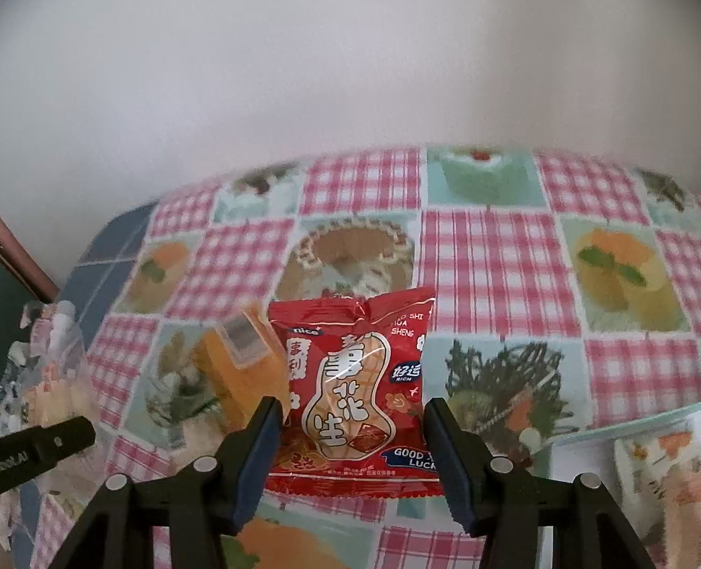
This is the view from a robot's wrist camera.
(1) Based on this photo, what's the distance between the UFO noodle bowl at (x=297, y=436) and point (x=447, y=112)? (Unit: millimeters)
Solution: There isn't a UFO noodle bowl in this view.
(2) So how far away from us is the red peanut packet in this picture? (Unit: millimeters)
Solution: approx. 106 mm
